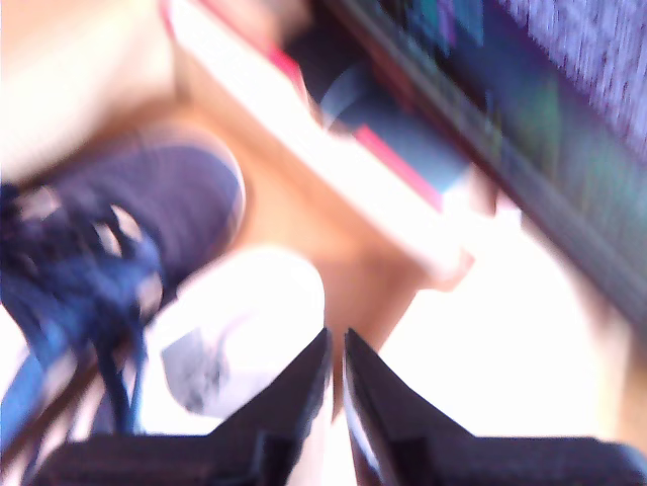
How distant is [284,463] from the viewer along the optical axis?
0.07 m

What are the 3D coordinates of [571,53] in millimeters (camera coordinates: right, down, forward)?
(93, -73, 178)

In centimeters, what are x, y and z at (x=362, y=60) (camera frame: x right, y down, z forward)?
(1.7, -9.5, 23.9)

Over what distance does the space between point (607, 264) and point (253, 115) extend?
0.667ft

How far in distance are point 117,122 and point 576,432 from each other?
40.1cm

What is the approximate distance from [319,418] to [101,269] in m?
0.20

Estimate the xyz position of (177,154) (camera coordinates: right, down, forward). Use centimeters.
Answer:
(-9.3, -5.4, 28.1)

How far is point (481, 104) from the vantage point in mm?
218

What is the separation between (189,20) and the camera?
0.23 m

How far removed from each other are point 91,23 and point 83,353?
17.3 centimetres

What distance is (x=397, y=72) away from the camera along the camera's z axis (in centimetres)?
23.3

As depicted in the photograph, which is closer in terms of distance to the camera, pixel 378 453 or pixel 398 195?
pixel 378 453

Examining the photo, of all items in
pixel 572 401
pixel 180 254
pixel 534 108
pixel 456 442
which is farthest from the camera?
pixel 572 401

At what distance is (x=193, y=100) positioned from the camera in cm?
29.6

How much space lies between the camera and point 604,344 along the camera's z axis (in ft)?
1.27

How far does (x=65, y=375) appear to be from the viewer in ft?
0.84

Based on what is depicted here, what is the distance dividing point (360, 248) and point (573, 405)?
21.6cm

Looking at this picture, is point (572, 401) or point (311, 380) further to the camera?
point (572, 401)

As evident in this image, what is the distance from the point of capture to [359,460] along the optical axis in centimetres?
10.1

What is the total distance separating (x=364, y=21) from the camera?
8.87 inches

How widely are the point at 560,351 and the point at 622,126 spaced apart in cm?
24.0

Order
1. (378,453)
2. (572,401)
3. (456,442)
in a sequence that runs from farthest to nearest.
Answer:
(572,401) > (378,453) > (456,442)

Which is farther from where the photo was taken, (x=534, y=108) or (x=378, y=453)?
(x=534, y=108)
